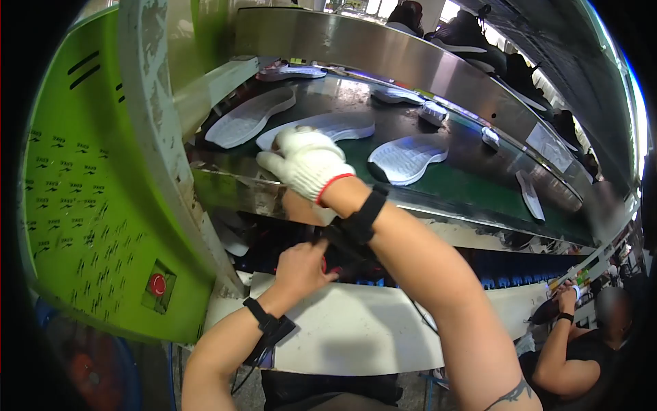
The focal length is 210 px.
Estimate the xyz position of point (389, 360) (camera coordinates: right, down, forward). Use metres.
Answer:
(0.127, 0.407, 0.417)

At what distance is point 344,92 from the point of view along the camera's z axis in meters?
0.617

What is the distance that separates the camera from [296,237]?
0.573 meters

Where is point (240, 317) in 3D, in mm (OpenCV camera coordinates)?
(-162, 189, 280)

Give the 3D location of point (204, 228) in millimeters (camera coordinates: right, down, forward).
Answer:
(-170, 33, 224)

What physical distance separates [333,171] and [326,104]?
1.171ft

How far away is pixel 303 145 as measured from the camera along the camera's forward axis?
25.3cm

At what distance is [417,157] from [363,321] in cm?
42.4

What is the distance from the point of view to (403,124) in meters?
0.550

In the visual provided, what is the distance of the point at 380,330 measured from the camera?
47.1cm

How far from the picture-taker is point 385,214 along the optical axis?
0.753ft

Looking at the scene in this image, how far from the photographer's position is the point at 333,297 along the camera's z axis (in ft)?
1.643

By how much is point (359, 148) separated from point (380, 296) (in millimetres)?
389

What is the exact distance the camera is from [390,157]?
40.8 centimetres

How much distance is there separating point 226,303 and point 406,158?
1.788ft

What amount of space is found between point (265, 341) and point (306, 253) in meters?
0.194

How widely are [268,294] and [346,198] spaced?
239mm

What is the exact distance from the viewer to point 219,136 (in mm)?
339
